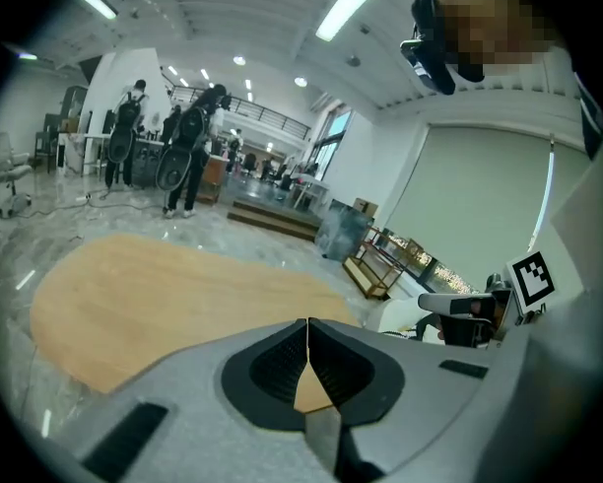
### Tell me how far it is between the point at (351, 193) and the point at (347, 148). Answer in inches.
Roughly 55 inches in a straight line.

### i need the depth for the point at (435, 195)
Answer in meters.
I'd say 1.48 meters.

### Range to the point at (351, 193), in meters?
The point at (351, 193) sits about 2.70 meters away.

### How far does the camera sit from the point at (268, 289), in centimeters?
About 47 centimeters.

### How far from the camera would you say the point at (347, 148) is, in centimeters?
Its depth is about 315 centimeters.

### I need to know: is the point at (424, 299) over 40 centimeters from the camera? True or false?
false

